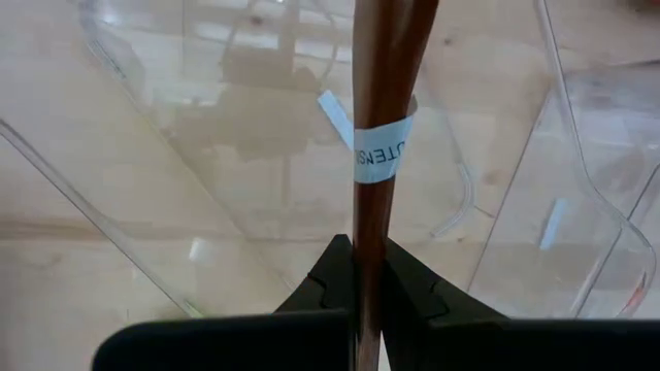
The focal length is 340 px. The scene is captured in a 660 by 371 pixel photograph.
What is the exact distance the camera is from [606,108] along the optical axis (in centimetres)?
24.1

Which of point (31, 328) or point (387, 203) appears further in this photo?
point (31, 328)

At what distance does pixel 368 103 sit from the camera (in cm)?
6.3

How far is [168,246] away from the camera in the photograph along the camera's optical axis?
19.9 cm

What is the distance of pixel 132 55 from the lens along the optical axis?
6.42 inches

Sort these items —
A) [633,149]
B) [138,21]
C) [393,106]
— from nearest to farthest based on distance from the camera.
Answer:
1. [393,106]
2. [138,21]
3. [633,149]

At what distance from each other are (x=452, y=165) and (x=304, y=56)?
0.120 metres

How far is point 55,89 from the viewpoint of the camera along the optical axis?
160 mm

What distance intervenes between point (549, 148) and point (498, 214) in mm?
59

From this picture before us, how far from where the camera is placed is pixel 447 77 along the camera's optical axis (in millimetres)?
205

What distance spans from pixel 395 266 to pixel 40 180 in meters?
0.192

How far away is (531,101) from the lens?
22.5 centimetres

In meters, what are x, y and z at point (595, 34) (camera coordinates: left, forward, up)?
(-0.174, 0.219, 0.103)

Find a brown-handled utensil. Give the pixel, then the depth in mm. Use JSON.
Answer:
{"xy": [384, 119], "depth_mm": 64}

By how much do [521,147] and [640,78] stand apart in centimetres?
10.2

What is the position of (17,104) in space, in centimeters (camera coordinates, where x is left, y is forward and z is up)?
(15.1, 15.9, 4.1)

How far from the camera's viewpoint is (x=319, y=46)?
182 millimetres

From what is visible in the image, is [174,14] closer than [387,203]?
No
